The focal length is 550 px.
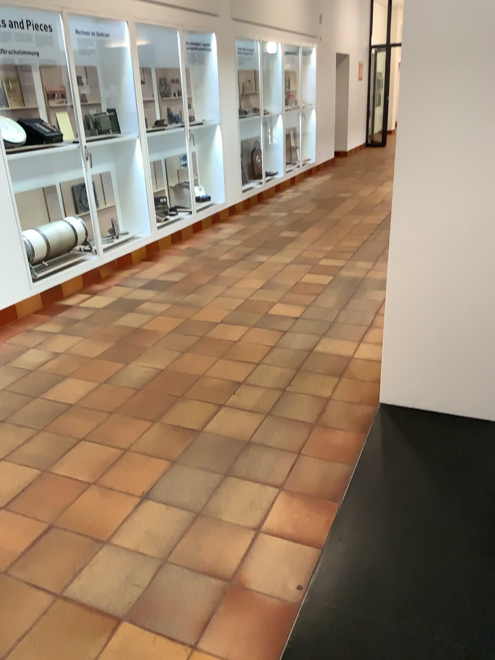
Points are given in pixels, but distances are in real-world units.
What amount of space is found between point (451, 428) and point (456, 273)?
728 millimetres

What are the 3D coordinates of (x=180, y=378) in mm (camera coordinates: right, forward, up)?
(-378, 3146, -322)

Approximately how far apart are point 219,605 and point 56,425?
1392 mm

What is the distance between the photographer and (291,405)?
2842 mm

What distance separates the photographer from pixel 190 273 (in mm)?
4957

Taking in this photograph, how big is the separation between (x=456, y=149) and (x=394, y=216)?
367mm

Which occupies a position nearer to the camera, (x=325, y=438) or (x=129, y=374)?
(x=325, y=438)

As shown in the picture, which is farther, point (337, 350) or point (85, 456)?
point (337, 350)

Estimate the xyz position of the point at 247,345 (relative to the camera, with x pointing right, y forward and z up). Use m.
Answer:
(0.01, 3.52, -0.15)

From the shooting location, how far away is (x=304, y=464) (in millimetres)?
2385

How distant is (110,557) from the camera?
1.93m

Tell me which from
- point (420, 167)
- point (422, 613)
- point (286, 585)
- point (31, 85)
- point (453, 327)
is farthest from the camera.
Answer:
point (31, 85)

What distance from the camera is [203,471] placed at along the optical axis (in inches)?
92.9

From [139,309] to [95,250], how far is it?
1.10 meters

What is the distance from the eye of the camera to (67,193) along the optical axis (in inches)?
183

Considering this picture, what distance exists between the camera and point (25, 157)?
14.0ft

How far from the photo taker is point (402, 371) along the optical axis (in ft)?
8.79

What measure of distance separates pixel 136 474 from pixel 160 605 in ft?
2.27

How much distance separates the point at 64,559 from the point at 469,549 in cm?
141

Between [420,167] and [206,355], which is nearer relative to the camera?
[420,167]

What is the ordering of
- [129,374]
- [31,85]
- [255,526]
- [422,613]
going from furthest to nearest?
[31,85], [129,374], [255,526], [422,613]

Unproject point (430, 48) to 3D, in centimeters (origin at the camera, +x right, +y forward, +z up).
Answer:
(72, 214, 107)

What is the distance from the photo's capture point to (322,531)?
6.61ft
